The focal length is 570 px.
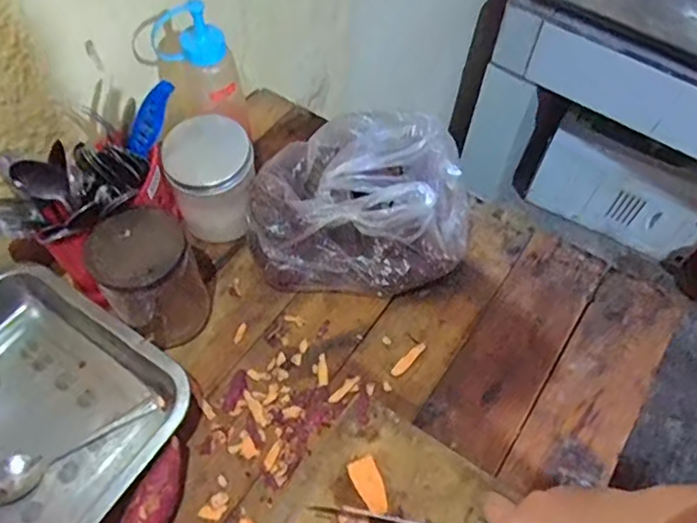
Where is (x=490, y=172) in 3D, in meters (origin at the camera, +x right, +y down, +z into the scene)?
(0.390, -0.246, 1.575)

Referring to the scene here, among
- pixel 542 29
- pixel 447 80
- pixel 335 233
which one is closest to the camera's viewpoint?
pixel 335 233

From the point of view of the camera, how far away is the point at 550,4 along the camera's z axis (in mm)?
1143

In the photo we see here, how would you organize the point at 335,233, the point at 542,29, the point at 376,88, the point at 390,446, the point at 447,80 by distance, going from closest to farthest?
the point at 390,446
the point at 335,233
the point at 542,29
the point at 447,80
the point at 376,88

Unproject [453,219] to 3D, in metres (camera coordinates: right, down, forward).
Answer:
(0.111, -0.044, 0.608)

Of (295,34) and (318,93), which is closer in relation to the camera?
(295,34)

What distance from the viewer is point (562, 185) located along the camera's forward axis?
1537 millimetres

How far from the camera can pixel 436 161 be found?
0.613 meters

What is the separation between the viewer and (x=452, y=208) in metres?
0.615

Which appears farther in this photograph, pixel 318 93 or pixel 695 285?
pixel 695 285

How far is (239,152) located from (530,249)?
0.332 meters

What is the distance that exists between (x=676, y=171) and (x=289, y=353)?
119.5 cm

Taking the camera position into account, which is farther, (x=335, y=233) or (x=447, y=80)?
(x=447, y=80)

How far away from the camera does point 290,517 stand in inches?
18.72

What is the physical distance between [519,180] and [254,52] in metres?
1.033

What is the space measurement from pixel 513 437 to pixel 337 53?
61.2 centimetres

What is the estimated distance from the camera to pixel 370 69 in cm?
165.7

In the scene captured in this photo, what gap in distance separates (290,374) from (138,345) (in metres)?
0.143

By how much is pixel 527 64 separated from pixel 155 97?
0.983m

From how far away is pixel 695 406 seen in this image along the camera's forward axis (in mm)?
1339

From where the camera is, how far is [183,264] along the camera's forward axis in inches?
20.37

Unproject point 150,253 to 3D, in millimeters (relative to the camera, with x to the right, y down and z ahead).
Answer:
(-165, -6, 478)

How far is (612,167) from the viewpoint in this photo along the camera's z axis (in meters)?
1.439
